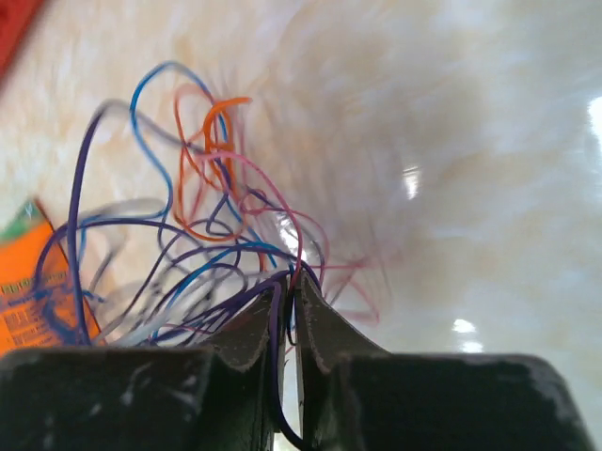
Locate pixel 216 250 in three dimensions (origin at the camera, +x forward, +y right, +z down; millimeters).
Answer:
(209, -48, 12)

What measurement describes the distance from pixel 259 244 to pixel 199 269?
47 mm

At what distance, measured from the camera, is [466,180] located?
5.63 inches

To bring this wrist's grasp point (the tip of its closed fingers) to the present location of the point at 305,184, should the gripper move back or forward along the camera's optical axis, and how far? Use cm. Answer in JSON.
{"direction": "forward", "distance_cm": 2.7}

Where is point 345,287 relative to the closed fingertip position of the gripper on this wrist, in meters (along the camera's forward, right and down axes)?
(0.027, 0.025, 0.008)

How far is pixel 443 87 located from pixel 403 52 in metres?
0.021

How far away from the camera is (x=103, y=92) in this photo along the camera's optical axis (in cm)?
22.8

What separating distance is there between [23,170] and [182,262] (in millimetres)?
172

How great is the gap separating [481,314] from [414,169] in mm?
65

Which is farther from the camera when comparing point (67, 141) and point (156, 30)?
point (67, 141)

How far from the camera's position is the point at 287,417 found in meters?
0.207

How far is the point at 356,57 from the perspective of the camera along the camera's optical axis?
15.3 cm

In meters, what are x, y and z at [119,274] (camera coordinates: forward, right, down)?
(0.254, -0.125, 0.032)

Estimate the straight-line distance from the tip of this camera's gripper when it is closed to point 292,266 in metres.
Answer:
0.038

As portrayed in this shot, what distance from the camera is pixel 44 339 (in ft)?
0.783

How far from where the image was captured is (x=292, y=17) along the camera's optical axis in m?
0.163

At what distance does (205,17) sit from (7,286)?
20.8 cm

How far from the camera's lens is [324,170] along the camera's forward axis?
170mm

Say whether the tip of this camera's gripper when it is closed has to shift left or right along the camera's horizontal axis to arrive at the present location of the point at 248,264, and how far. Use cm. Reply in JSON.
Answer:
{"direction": "left", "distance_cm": 2.5}

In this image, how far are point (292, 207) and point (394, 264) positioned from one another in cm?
5.6

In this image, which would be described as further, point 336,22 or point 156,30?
point 156,30

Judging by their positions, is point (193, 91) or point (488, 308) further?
point (193, 91)

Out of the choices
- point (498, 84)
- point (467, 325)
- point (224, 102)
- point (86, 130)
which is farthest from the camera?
point (86, 130)

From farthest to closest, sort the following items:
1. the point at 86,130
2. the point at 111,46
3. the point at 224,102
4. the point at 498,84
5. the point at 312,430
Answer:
1. the point at 86,130
2. the point at 111,46
3. the point at 224,102
4. the point at 498,84
5. the point at 312,430

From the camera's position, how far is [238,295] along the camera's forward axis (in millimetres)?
209

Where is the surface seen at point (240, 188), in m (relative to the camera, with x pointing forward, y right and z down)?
(0.193, -0.032, -0.021)

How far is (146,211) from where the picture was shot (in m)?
0.230
